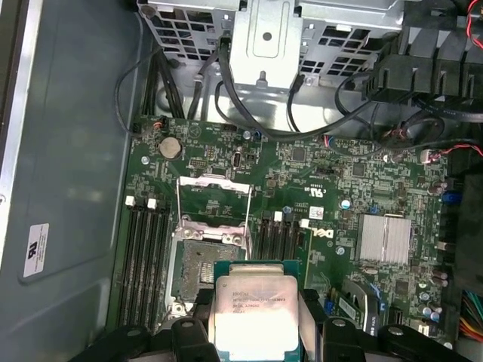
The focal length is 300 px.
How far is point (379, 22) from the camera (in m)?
0.212
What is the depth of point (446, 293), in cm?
27.1
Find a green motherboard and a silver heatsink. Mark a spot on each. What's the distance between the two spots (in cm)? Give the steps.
Green motherboard: pixel (329, 195), depth ~ 28.5 cm
Silver heatsink: pixel (385, 237), depth ~ 27.2 cm
Offset in the image plane ~ 6.1 cm
Depth offset = 28.5 - 27.2 = 1.3 cm
Distance = sqrt(offset in the image plane**2 + depth offset**2) = sqrt(6.1**2 + 1.3**2) = 6.2 cm
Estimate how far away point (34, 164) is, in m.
0.162
